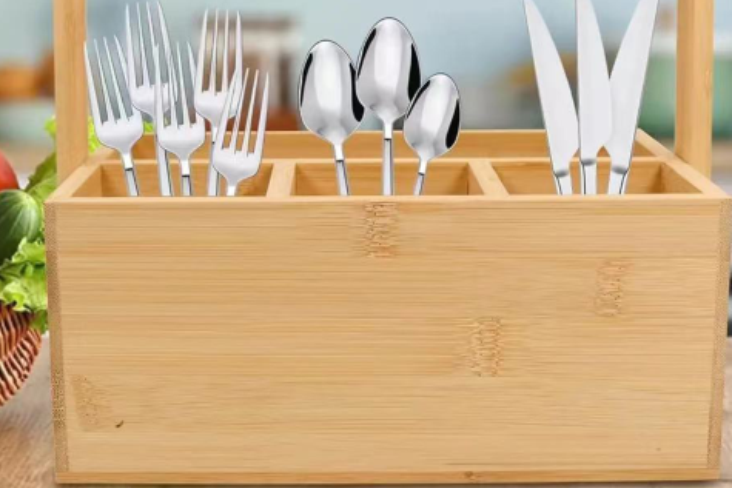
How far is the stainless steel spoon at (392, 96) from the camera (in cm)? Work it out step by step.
Edge pixels: (388, 17), (388, 196)
Physical span across the view ≈ 8.4 cm
Span in the image = 196 − 17 = 179 px
Focal length ≈ 2260 px
Distance from the camera = focal length × physical span ÷ span in the image = 2260 × 8.4 ÷ 179 = 106.1 cm
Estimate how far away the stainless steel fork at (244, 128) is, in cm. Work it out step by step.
Edge pixels: (248, 70), (231, 196)
Physical span across the view ≈ 5.9 cm
Span in the image = √((248 − 231)² + (196 − 70)²) = 127 px
Distance from the camera = focal length × physical span ÷ span in the image = 2260 × 5.9 ÷ 127 = 105.0 cm
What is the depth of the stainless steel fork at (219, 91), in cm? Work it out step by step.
Edge pixels: (231, 13), (208, 195)
Physical span across the view ≈ 8.7 cm
Span in the image = √((231 − 208)² + (195 − 13)²) = 183 px
Distance from the camera = focal length × physical span ÷ span in the image = 2260 × 8.7 ÷ 183 = 107.4 cm
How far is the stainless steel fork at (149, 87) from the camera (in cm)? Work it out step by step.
Edge pixels: (149, 2), (161, 195)
Physical span across the view ≈ 9.1 cm
Span in the image = √((161 − 149)² + (195 − 2)²) = 193 px
Distance from the camera = focal length × physical span ÷ span in the image = 2260 × 9.1 ÷ 193 = 106.6 cm
